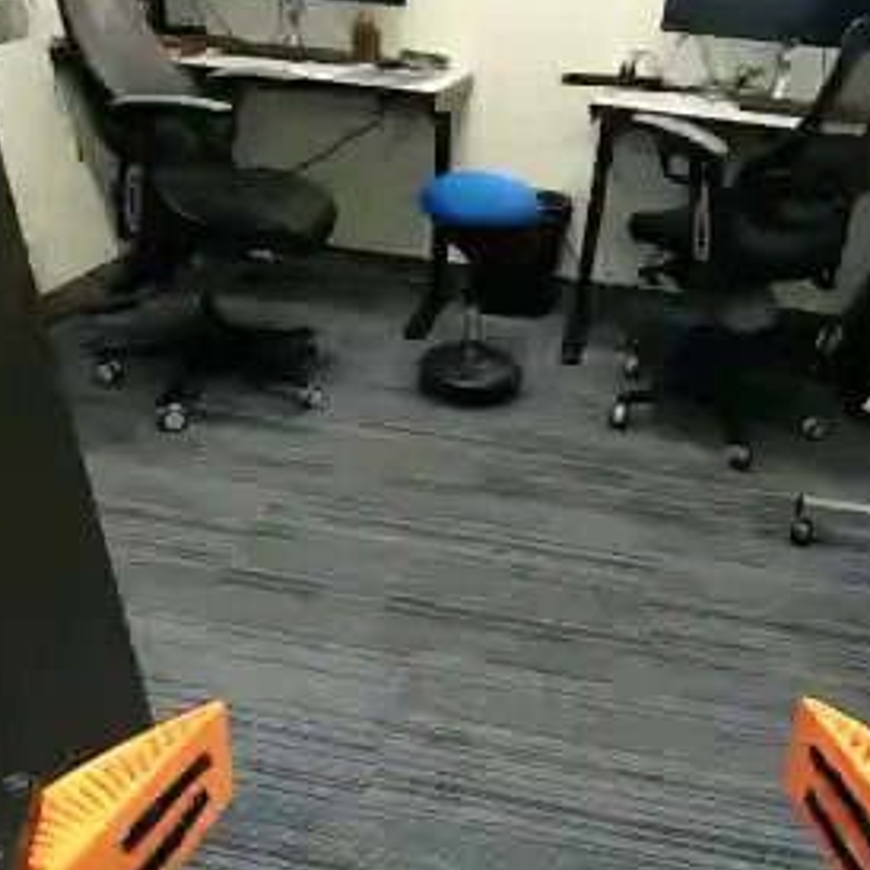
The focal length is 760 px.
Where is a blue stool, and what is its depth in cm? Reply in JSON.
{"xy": [484, 214], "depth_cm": 189.2}
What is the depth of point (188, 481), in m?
1.825
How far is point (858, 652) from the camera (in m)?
1.541
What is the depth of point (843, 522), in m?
1.911
